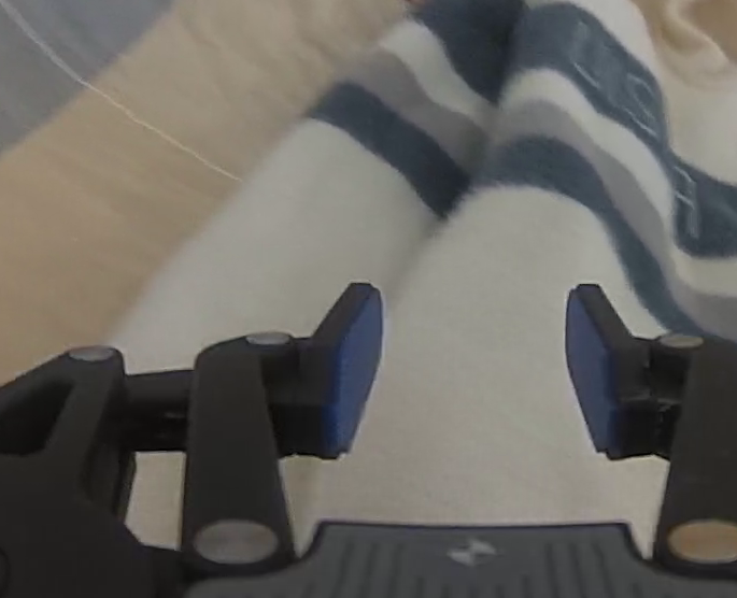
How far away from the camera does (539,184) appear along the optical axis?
0.314 m

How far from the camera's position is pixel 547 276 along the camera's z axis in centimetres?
29.2

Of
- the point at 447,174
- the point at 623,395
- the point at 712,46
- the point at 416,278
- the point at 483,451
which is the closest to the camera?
the point at 623,395

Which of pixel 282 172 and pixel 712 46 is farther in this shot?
pixel 712 46

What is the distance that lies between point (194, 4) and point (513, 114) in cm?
16.4

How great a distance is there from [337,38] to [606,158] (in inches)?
6.13

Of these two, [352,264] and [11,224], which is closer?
[11,224]

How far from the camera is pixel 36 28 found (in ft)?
1.030

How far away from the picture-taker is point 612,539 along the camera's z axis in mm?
65

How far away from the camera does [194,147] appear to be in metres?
0.328

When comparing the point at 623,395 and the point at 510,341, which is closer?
the point at 623,395

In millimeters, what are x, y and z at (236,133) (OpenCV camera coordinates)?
(-58, -69, 343)

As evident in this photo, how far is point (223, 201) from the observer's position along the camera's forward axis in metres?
0.318

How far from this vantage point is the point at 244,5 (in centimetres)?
38.9

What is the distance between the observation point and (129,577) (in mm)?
63

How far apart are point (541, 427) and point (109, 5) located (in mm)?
260

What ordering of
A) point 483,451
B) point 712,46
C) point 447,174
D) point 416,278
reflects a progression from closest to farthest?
1. point 483,451
2. point 416,278
3. point 447,174
4. point 712,46

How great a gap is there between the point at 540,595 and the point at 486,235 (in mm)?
246

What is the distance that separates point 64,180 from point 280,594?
0.256 m

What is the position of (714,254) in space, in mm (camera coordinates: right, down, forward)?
(180, -19, 400)

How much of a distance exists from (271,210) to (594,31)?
0.230m

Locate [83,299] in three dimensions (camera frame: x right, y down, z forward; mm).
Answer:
(-95, 3, 262)

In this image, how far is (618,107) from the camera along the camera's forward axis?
39.1 centimetres
